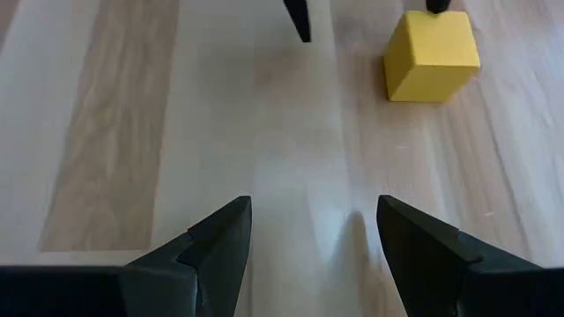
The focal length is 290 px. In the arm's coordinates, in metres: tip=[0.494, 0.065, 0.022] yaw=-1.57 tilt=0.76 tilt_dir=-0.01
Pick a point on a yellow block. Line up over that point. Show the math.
Yellow block: pixel (432, 58)
Where the gripper would land: (309, 217)
Error right in the picture ≈ 0.052 m
Error up in the picture ≈ 0.063 m
Picture right, in the arm's axes = (cos(yaw), sin(yaw)) = (cos(-1.57), sin(-1.57)) = (0.001, -1.000)
Picture up, in the arm's axes = (-sin(yaw), cos(yaw)) = (1.000, 0.001)
Move = error right * picture right + error up * picture up = 0.052 * (0.001, -1.000) + 0.063 * (1.000, 0.001) = (0.063, -0.052) m
Goal = tip + move = (0.494, 0.065) + (0.063, -0.052) = (0.557, 0.013) m
Length of the move = sqrt(0.063^2 + (-0.052)^2) = 0.082 m
Lined up to begin with (within 0.02 m)? 0.082 >= 0.02, so no
